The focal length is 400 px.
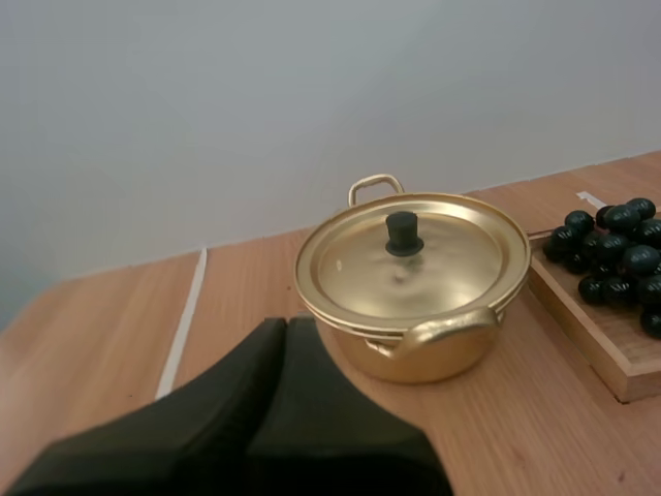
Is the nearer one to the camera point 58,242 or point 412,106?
point 412,106

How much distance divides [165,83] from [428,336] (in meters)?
0.371

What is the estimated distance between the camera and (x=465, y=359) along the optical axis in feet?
0.881

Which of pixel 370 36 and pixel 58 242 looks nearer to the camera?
pixel 370 36

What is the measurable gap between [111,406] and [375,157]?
1.187 ft

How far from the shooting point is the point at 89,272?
1.708 feet

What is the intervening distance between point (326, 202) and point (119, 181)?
24.3 centimetres

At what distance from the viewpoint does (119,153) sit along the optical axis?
1.456ft

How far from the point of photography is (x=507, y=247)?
28.3cm

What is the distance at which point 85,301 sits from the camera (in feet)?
1.539

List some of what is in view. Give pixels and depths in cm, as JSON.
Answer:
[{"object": "pot", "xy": [413, 279], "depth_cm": 27.0}]

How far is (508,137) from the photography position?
0.478 metres

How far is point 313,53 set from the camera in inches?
16.13

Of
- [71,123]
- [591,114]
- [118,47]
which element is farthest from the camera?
[591,114]

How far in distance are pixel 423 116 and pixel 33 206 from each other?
1.530 feet

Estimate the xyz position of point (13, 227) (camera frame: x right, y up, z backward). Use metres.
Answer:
(-0.390, 0.023, -0.479)

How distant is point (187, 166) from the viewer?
18.07 inches

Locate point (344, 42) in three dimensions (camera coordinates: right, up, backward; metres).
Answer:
(0.007, 0.208, -0.407)
